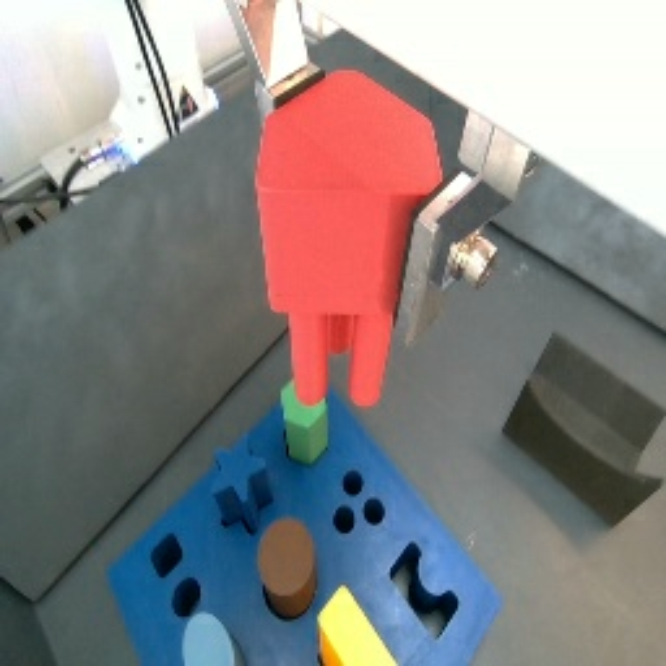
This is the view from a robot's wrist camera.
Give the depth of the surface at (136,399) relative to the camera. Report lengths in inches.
16.1 in
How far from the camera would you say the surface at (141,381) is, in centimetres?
41.2 cm
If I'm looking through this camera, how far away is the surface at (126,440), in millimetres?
402 mm
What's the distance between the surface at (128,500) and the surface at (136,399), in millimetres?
76 mm
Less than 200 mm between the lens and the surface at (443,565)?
nope
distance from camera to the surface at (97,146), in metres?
0.593 m
